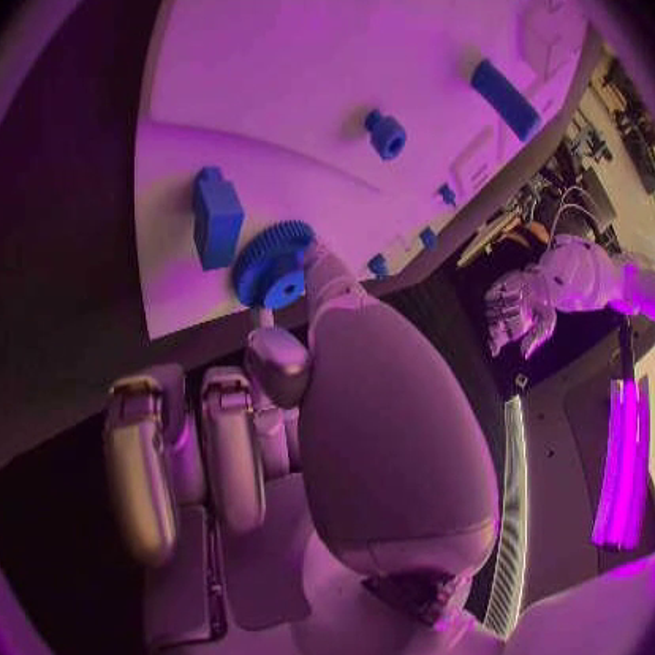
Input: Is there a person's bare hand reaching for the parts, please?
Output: No, there isn't.
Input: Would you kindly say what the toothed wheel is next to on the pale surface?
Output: The toothed wheel is next to an upright blue block with a narrower top.
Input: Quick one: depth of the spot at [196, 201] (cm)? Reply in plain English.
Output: From where the picture was taken, the spot at [196, 201] is about 6.2cm away.
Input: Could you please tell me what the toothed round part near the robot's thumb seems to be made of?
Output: Blue plastic
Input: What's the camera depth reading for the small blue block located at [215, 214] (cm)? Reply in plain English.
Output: The z-distance from the camera to the small blue block located at [215, 214] is 5.5cm.
